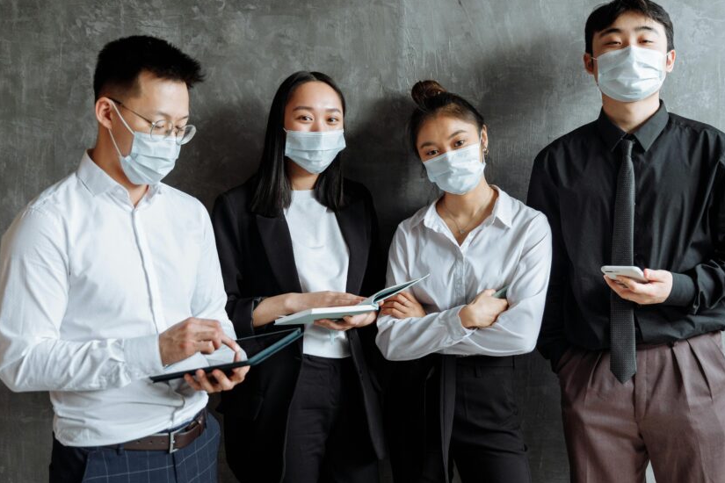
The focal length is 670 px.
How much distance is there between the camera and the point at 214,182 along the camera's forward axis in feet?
8.68

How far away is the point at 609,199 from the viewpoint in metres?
2.09

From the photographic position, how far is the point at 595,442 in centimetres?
209

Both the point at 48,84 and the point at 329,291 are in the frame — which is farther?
the point at 48,84

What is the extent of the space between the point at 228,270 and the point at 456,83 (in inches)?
42.9

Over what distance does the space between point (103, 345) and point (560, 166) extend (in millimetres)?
1469

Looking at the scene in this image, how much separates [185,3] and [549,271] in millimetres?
1693

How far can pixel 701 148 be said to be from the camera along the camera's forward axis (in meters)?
2.03

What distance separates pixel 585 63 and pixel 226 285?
1384mm

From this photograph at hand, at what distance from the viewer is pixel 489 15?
247 centimetres

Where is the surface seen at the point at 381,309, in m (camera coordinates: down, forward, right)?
(0.22, 2.15, 0.06)

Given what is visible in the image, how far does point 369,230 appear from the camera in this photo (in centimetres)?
232

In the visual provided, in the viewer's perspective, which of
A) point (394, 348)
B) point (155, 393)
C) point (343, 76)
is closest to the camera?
point (155, 393)

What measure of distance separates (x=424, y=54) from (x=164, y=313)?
1378 millimetres

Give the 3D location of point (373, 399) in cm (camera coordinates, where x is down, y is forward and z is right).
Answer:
(51, 220, 4)

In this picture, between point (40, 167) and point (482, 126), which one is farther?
point (40, 167)

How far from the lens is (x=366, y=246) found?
89.4 inches

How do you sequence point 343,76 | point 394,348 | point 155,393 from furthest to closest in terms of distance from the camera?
1. point 343,76
2. point 394,348
3. point 155,393

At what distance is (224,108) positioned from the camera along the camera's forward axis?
2.61m

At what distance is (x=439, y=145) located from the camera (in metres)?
2.11

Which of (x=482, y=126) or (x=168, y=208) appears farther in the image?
(x=482, y=126)

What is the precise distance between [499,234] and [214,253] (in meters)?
0.88

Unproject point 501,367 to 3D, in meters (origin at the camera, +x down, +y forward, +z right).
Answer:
(0.39, 2.11, 0.44)
